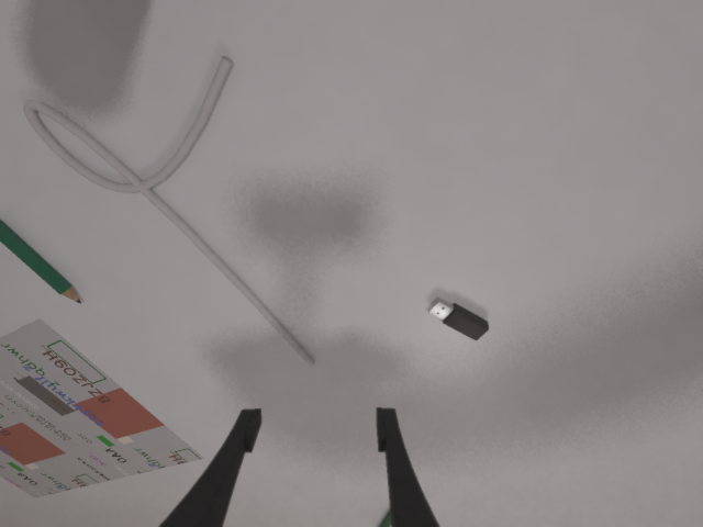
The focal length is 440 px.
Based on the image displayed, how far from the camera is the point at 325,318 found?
0.318m

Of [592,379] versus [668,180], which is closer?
[668,180]

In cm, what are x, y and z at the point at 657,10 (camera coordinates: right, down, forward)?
(13.2, -10.9, 18.9)

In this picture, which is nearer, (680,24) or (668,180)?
(680,24)

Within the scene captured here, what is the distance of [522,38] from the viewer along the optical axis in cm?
20.1

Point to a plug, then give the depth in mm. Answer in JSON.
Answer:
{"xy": [459, 318], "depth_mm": 289}

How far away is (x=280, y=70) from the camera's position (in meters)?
0.223

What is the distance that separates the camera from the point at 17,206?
0.296 meters

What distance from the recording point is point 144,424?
43.0cm

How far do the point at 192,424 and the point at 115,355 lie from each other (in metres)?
0.101

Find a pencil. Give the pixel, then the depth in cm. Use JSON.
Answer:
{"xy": [36, 262], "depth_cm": 31.3}

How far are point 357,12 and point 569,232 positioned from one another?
166 millimetres

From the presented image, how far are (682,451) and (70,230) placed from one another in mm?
492

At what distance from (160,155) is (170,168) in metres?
0.011

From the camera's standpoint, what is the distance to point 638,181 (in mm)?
232

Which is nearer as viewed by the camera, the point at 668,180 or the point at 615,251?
the point at 668,180

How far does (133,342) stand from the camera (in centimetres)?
36.1

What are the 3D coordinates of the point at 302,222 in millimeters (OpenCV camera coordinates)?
(-31, -26, 273)

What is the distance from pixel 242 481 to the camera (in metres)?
0.470
